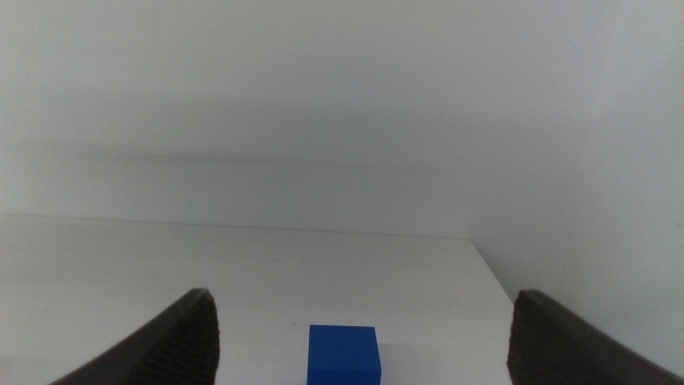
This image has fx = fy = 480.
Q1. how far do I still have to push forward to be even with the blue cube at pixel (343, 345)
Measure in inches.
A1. 7.4

